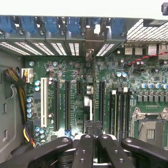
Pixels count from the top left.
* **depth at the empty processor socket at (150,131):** 25.5 cm
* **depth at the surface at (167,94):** 25.5 cm
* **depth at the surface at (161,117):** 25.5 cm
